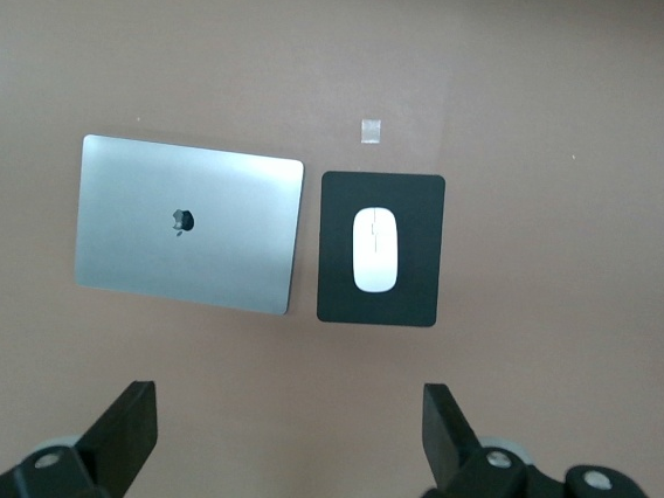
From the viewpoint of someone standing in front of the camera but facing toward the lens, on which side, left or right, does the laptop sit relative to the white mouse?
right

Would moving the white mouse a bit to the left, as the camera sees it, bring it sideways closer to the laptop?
yes

